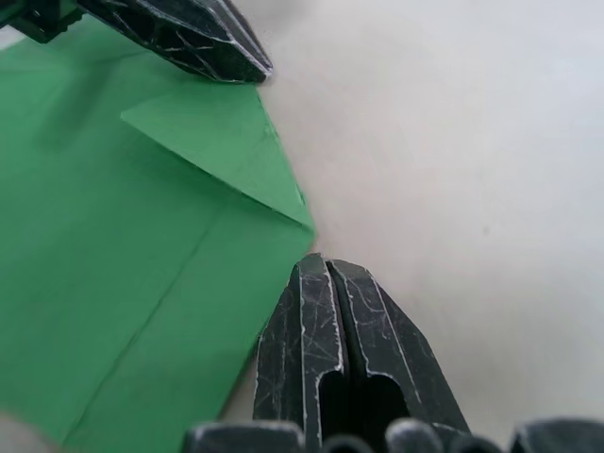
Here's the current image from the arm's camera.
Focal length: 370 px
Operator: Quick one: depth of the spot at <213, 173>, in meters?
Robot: From where the picture was taken, the spot at <213, 173> is about 0.118 m away.
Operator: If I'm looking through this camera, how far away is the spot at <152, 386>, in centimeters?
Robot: Relative to the camera, the spot at <152, 386> sits at a depth of 9.1 cm.
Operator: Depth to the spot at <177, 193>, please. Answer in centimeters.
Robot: The spot at <177, 193> has a depth from the camera of 11.8 cm.
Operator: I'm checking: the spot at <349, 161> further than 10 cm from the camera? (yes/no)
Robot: yes
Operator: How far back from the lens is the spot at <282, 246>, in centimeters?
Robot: The z-distance from the camera to the spot at <282, 246> is 10.7 cm.
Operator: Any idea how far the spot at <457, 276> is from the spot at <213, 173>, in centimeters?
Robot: A string stretched from the spot at <457, 276> to the spot at <213, 173> would measure 8.1 cm.
